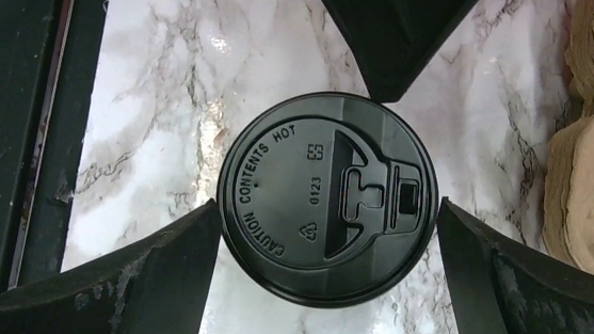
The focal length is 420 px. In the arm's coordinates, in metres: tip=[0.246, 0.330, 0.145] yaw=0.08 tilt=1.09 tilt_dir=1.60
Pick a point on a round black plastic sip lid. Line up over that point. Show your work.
Round black plastic sip lid: pixel (327, 196)
Spot straight below the gripper: (326, 218)
Error right in the image ≈ 0.001 m
Error up in the image ≈ 0.008 m
Image right, in the arm's axes = (cos(yaw), sin(yaw)) = (cos(0.08), sin(0.08)) = (0.997, 0.080)
Image up, in the arm's axes = (-sin(yaw), cos(yaw)) = (-0.080, 0.997)
Move = error right * image right + error up * image up = 0.001 * (0.997, 0.080) + 0.008 * (-0.080, 0.997) = (0.000, 0.008) m
New position = tip + move = (0.246, 0.330) + (0.000, 0.008) = (0.246, 0.338) m
Length of the move = sqrt(0.000^2 + 0.008^2) = 0.008 m
Lined up already (within 0.02 m)? 0.008 < 0.02, so yes
